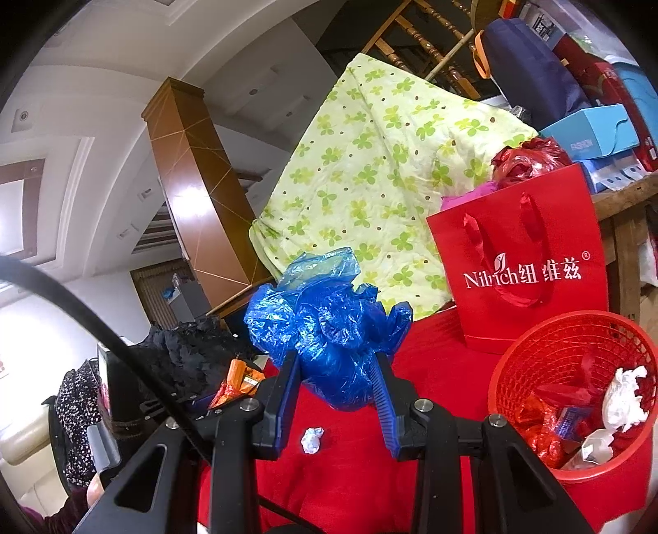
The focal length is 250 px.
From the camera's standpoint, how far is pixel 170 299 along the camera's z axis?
13.121ft

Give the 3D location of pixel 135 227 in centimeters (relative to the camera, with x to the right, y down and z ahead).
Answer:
(-296.5, -92.7, 285.5)

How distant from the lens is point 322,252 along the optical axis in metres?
1.30

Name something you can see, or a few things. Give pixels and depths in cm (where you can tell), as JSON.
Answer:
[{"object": "crumpled blue plastic bag", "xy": [329, 329], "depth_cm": 11.4}, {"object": "small white paper ball", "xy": [313, 440], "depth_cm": 49.3}, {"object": "basket", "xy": [547, 357]}]

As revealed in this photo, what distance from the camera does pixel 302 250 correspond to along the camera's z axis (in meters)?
1.33

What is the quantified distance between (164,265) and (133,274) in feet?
2.48

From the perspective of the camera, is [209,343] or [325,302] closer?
[325,302]

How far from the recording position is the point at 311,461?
1.447 feet

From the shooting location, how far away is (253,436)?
65 millimetres

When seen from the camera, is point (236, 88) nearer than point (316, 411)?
No

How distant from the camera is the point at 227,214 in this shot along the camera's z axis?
1.33 m

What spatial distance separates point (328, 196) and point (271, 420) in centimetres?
128.4

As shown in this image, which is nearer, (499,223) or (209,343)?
(499,223)

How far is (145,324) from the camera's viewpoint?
353.4cm

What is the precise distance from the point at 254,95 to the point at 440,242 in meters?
2.97

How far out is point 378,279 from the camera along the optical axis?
1.19 m

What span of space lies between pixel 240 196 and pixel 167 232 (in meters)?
3.28

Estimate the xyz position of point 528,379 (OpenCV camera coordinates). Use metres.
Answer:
(0.279, 0.129, 0.264)
